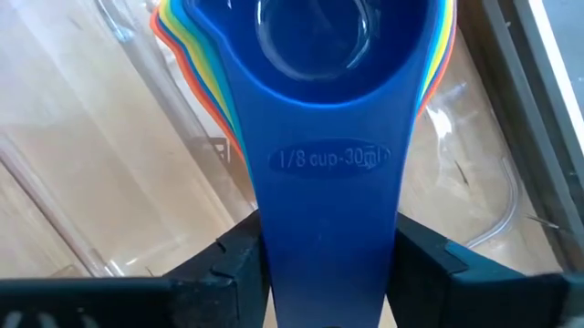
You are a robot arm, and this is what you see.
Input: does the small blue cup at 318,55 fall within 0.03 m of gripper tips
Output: no
